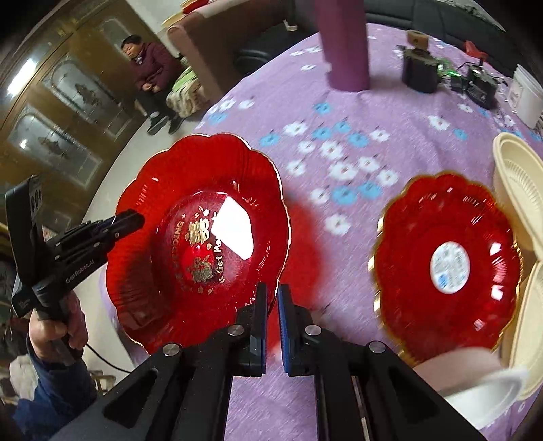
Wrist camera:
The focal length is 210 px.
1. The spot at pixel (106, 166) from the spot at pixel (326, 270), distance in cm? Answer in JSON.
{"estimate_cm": 316.7}
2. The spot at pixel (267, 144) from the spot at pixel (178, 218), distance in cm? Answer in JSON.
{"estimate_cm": 13.1}
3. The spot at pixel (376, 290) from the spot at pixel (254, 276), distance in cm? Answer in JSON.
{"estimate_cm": 9.5}
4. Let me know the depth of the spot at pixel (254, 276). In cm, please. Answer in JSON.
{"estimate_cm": 16.8}
